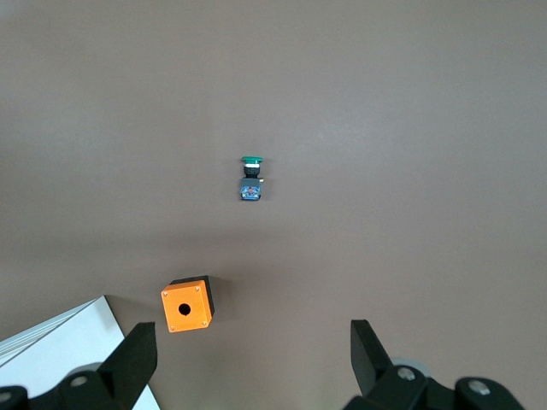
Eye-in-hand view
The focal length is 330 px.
depth reading for the metal bolt at (477, 386)	10 cm
gripper lateral delta to the metal bolt at (477, 386)	7 cm right
